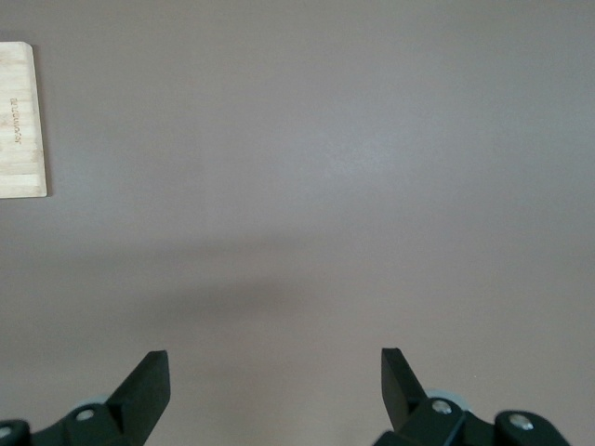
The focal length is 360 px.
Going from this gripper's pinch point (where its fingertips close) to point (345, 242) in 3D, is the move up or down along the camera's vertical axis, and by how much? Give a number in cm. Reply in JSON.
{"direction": "up", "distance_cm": 2.9}

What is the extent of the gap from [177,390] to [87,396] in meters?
0.16

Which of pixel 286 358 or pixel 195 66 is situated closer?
pixel 195 66

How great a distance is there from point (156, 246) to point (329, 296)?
30.0cm

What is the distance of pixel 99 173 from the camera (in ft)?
1.93

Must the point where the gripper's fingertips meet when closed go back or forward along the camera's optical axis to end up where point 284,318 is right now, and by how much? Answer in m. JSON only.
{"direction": "forward", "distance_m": 0.443}

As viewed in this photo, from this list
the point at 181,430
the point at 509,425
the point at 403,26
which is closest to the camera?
the point at 509,425

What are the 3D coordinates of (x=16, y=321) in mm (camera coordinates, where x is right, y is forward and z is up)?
(-486, 611, -167)

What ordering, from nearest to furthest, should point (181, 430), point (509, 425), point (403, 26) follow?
point (509, 425) < point (403, 26) < point (181, 430)

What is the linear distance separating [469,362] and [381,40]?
555 mm

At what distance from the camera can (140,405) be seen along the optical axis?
0.12 meters

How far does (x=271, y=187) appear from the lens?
58.8cm

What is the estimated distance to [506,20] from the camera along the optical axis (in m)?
0.56

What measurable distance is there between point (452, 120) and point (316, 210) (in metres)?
0.26

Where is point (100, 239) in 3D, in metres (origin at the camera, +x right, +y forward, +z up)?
(-0.332, 0.597, -0.025)

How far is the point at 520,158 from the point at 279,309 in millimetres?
467

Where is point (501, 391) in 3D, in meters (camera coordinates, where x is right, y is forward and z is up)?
(0.348, 0.616, -0.289)

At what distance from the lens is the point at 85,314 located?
1.999 feet

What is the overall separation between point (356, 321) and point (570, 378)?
383 mm

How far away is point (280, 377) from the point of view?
0.62 meters

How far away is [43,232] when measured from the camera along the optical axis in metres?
0.60

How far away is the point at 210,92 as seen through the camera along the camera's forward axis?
0.57 meters

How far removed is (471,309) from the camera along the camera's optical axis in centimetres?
60.3

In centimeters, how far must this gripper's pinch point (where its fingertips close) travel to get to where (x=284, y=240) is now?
43.3

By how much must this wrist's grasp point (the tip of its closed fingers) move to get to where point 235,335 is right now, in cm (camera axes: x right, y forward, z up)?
(-9.8, 44.7, -13.0)

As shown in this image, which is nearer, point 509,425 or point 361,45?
point 509,425

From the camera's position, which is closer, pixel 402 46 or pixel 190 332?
pixel 402 46
